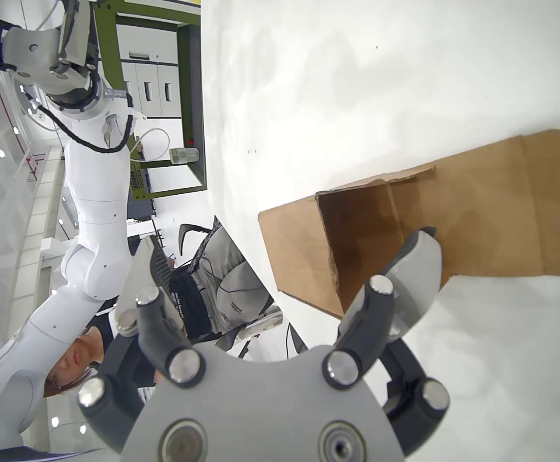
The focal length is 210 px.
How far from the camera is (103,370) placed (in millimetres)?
67

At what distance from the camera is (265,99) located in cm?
27.0

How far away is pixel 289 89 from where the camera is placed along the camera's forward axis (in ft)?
0.756

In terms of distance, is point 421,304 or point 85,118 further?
point 85,118

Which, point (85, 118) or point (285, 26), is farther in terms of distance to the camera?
point (85, 118)

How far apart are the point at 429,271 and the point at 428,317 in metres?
0.138

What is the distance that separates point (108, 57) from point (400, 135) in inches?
32.80

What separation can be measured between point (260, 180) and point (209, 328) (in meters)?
0.711

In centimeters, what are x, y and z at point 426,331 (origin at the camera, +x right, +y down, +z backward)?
(14.0, 9.8, -17.4)

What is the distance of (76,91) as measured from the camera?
0.232 m

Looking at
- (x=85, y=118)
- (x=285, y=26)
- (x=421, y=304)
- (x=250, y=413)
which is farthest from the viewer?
(x=85, y=118)

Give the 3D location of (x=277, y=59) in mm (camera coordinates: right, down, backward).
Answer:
(10, -187, -233)

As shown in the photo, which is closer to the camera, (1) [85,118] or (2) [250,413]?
(2) [250,413]

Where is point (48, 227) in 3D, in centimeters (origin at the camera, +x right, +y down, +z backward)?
(-492.9, 13.4, -444.1)

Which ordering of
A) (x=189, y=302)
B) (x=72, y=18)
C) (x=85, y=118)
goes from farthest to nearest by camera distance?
(x=189, y=302) > (x=85, y=118) > (x=72, y=18)

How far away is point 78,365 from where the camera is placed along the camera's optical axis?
1.915ft

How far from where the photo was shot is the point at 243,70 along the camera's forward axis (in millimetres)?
293

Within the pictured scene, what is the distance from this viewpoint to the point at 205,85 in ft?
1.352

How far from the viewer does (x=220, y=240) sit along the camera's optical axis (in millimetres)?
798

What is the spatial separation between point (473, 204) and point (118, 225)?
0.497 metres

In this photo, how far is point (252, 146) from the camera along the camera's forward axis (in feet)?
1.075

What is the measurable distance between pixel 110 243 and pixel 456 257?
501mm

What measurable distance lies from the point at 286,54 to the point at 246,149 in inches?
5.95
